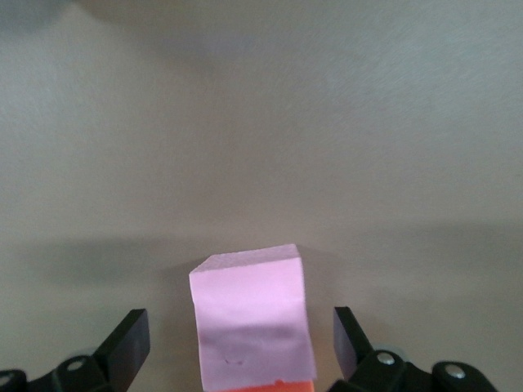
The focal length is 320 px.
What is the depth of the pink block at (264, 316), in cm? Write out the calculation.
Real span ~ 5.8 cm
Opposite edges: (197, 325), (306, 311)
Apparent span = sqrt((306 - 197)**2 + (325 - 311)**2) = 110 px
Depth = focal length * real span / apparent span = 320 * 5.8 / 110 = 16.9 cm
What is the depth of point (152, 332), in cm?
23.4
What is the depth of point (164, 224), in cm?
22.5
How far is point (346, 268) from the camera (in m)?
0.223
